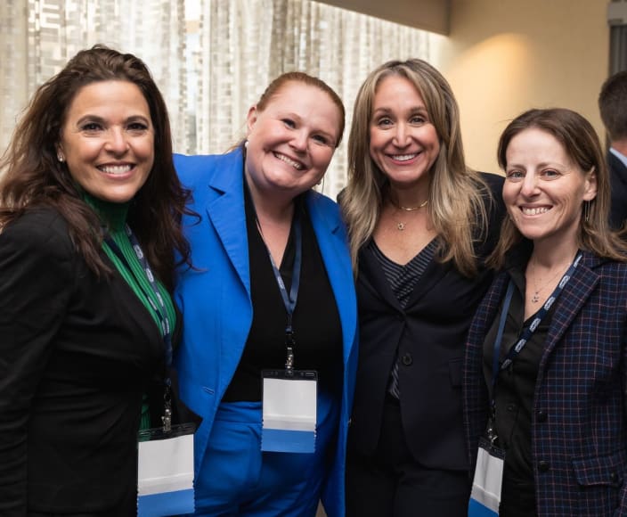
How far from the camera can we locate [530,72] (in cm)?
651

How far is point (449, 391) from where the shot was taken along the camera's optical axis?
2115mm

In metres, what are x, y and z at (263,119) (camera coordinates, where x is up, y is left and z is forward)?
(0.37, 0.13, 2.10)

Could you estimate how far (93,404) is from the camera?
1558mm

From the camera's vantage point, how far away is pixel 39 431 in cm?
152

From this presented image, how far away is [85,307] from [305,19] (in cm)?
479

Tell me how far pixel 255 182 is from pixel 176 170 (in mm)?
214

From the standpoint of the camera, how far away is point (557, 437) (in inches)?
68.9

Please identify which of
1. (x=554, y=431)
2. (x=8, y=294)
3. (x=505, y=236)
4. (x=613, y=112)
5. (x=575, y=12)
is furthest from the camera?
(x=575, y=12)

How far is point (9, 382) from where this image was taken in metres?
1.45

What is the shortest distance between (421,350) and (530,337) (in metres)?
0.35

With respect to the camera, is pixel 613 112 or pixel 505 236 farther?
pixel 613 112

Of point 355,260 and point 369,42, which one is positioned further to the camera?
point 369,42

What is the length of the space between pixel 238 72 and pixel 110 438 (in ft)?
13.8

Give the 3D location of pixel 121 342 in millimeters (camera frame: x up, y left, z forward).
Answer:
(-168, 384, 1566)

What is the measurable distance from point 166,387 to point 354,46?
16.9ft

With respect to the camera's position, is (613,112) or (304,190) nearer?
(304,190)

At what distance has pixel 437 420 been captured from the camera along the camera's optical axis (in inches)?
82.7

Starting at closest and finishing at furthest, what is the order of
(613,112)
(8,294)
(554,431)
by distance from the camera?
(8,294) < (554,431) < (613,112)

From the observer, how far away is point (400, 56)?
6953 millimetres

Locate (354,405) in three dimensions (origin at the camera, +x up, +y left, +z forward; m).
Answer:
(-0.41, -0.12, 2.18)

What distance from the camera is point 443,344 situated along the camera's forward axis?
2.12 meters

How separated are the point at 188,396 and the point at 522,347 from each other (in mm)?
806
